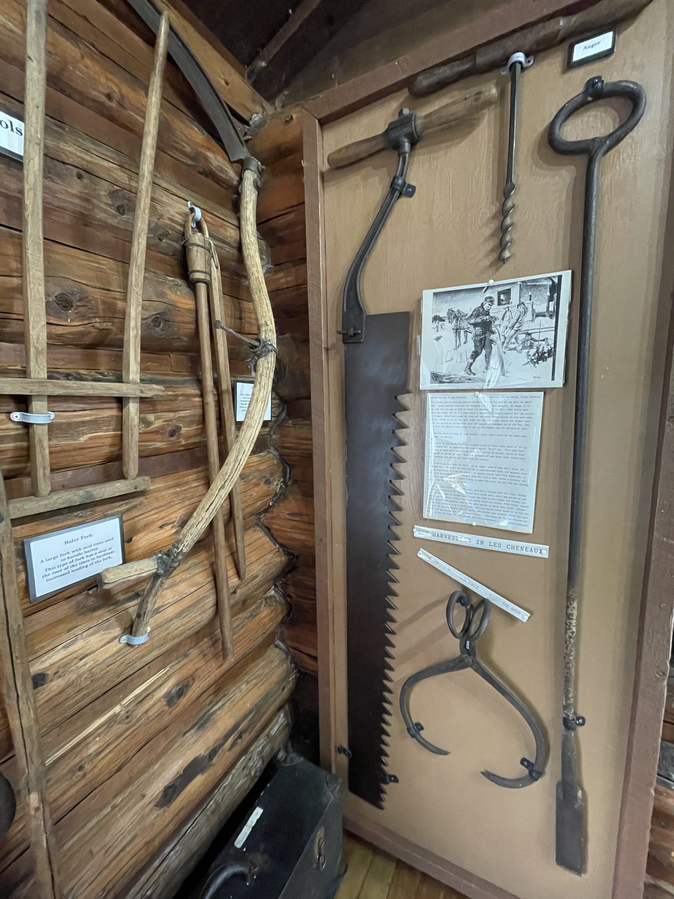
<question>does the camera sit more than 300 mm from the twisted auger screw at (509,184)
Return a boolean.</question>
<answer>true</answer>
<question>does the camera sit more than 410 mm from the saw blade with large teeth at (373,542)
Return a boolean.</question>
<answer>true</answer>
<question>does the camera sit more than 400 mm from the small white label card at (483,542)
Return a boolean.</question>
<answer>true</answer>
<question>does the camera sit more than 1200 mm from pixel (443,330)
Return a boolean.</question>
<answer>false</answer>
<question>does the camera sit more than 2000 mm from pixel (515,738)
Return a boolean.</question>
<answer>false</answer>
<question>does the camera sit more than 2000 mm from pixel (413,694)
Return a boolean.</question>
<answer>false</answer>
